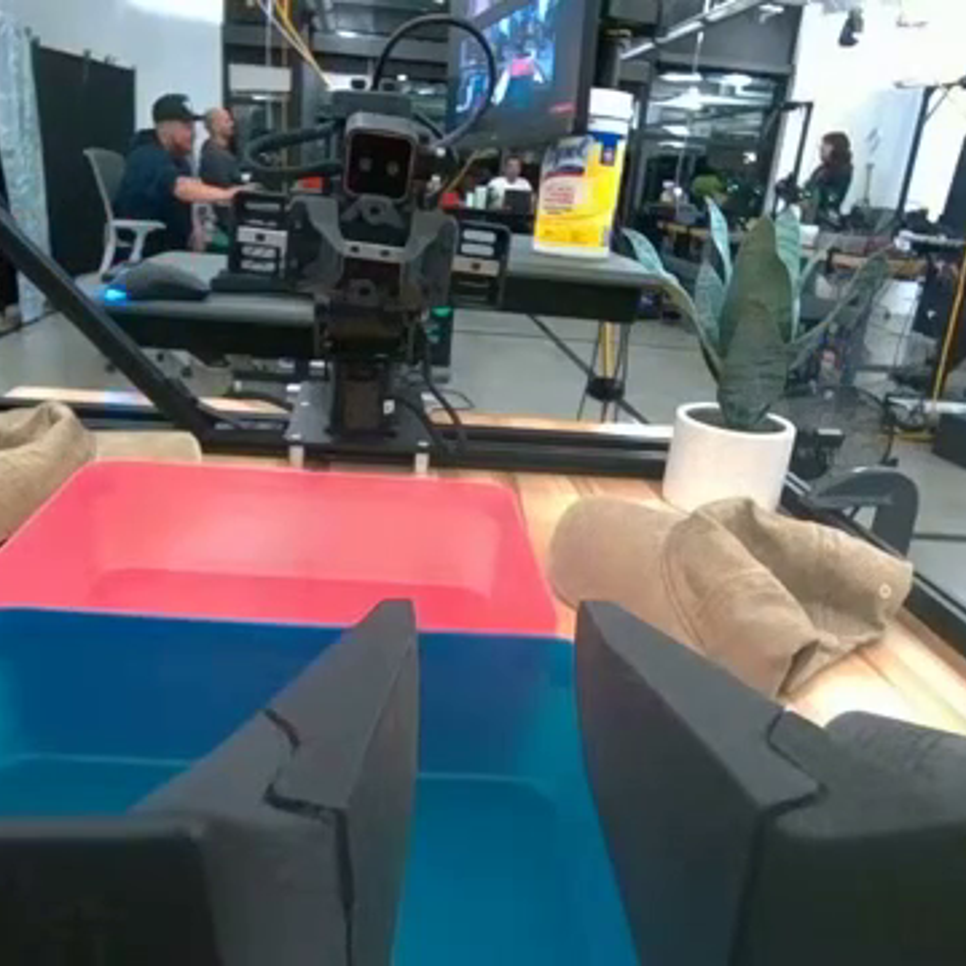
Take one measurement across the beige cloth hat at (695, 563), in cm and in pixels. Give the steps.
Physical size ≈ 19.5 cm
Endpoints: (572, 508), (868, 641)
Size in the image = √((868 − 572)² + (641 − 508)²) = 325 px
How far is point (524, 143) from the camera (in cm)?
109.6
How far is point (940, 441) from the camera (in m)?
3.74
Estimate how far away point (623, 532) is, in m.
0.56
